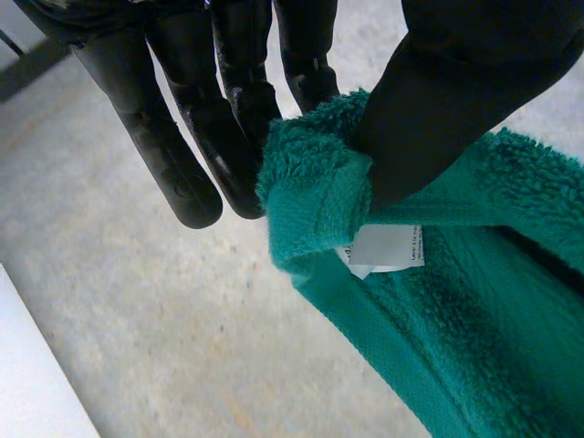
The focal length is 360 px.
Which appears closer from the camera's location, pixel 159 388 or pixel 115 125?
pixel 159 388

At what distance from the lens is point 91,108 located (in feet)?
3.383

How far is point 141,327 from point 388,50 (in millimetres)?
905

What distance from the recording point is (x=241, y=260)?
0.772 meters

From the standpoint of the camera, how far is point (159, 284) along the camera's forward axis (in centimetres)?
78.5

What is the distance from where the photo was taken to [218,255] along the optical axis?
2.578ft

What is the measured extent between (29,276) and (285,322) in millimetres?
636

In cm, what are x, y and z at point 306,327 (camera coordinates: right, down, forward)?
(2.6, 20.4, 69.5)

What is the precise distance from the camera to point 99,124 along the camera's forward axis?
1.002 meters

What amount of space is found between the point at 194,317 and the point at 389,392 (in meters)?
0.403

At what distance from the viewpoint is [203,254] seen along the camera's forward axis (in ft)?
2.605

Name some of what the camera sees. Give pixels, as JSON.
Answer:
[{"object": "towel", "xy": [456, 329]}, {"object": "white label", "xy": [388, 247]}]

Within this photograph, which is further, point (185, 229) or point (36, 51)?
point (36, 51)

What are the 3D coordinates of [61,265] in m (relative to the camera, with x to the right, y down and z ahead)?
(-0.551, 0.105, 0.846)

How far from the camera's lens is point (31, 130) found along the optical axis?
1.047 meters

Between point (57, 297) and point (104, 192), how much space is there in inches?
10.66

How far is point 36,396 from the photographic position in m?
0.640

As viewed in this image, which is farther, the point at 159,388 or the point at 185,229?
the point at 185,229
